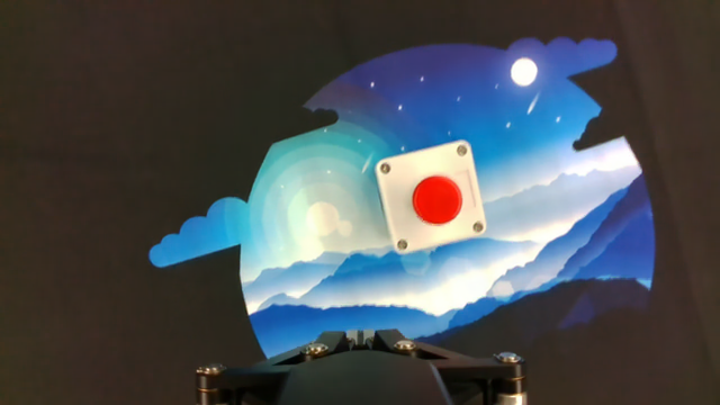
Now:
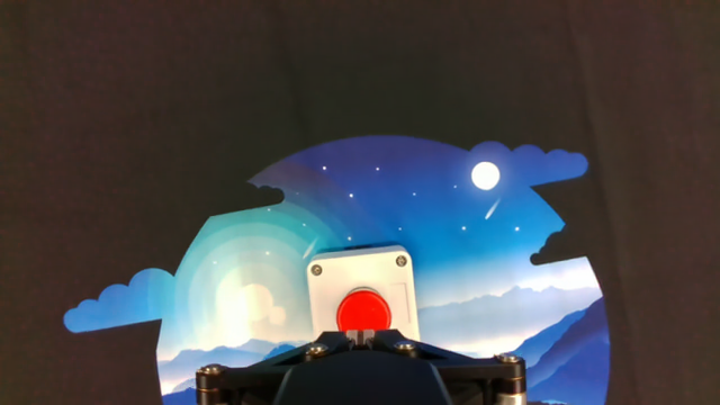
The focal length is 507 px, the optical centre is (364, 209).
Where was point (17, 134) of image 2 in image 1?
[81, 88]
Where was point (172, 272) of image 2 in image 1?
[245, 199]
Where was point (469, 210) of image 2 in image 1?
[512, 108]
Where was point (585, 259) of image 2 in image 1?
[623, 139]
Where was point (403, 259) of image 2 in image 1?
[463, 148]
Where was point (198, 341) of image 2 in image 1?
[277, 260]
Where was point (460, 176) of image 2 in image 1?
[500, 75]
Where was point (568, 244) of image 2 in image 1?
[606, 128]
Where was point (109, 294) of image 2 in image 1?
[189, 226]
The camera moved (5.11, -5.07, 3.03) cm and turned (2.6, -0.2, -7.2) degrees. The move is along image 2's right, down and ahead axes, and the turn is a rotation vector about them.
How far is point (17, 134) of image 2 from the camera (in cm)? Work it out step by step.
Match in image 1: (81, 88)
Lens distortion: small
With the camera's turn undone = (81, 88) rotated by (-2.6, 0.2, 7.2) degrees = (102, 78)
Parallax in x = 102 - 17 = 85 px
Pixels from centre = 102 - 364 = -262 px
Depth = (focal length * move right - pixels from centre * move ahead) / parallax = (507 * 5.11 - (-262) * 3.03) / 85 = (2590.77 - (-793.86)) / 85 = 3384.63 / 85 = 39.8 cm
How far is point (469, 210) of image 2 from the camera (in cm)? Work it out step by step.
Match in image 1: (512, 108)
Lens distortion: small
With the camera's turn undone = (512, 108) rotated by (-2.6, 0.2, 7.2) degrees = (523, 151)
Parallax in y = 151 - 210 = -59 px
Pixels from centre = 151 - 209 = -58 px
Depth = (focal length * move down - pixels from centre * move ahead) / parallax = (507 * (-5.07) - (-58) * 3.03) / (-59) = (-2570.49 - (-175.74)) / (-59) = -2394.75 / (-59) = 40.6 cm
